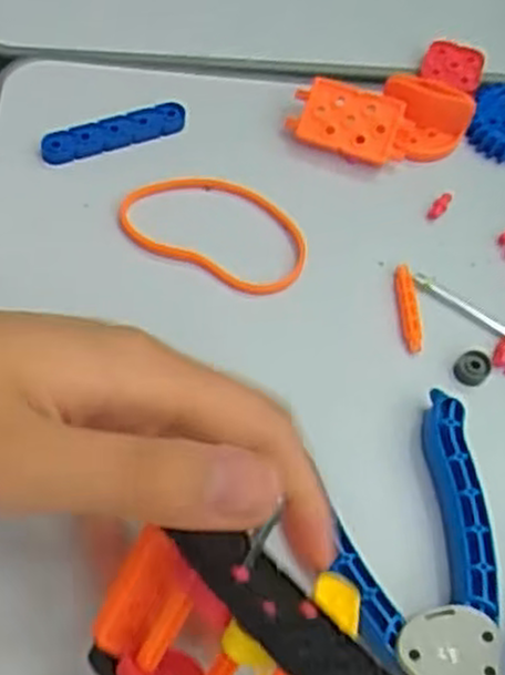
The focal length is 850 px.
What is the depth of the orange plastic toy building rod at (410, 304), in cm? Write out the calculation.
Edge pixels: (402, 265), (414, 355)
Actual size ~ 3.5 cm
Apparent size = sqrt((414 - 402)**2 + (355 - 265)**2) = 91 px
Distance = focal length * actual size / apparent size = 850 * 3.5 / 91 = 32.7 cm
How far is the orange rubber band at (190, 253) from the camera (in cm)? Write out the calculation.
Edge pixels: (129, 191), (304, 268)
Actual size ~ 7.5 cm
Apparent size = sqrt((304 - 129)**2 + (268 - 191)**2) = 191 px
Distance = focal length * actual size / apparent size = 850 * 7.5 / 191 = 33.4 cm
